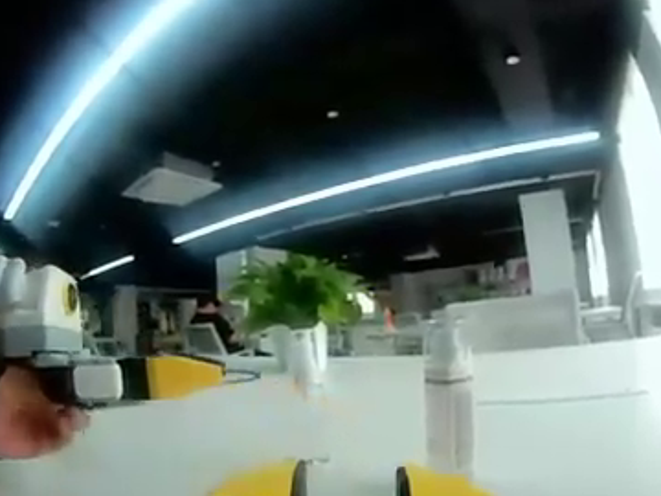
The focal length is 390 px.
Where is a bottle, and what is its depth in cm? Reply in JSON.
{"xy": [447, 351], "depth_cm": 25.5}
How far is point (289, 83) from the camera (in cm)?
263.4
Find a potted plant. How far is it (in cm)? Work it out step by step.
Pixel: (296, 296)
Endpoints: (242, 272), (327, 324)
Apparent size = sqrt((327 - 242)^2 + (324 - 272)^2) = 100 px
Physical size ≈ 26.2 cm
Distance from the camera = focal length * physical size / apparent size = 390 * 26.2 / 100 = 102.2 cm
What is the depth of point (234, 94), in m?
2.67
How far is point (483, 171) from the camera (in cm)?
410.5
